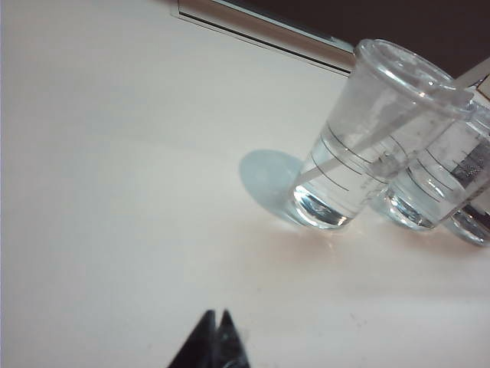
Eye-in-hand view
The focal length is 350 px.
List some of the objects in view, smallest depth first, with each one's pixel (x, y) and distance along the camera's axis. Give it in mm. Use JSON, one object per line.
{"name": "clear plastic measuring cup", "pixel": [394, 102], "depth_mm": 234}
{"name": "clear plastic measuring cup", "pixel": [455, 169], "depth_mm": 332}
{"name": "clear plastic measuring cup", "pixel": [472, 222], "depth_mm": 407}

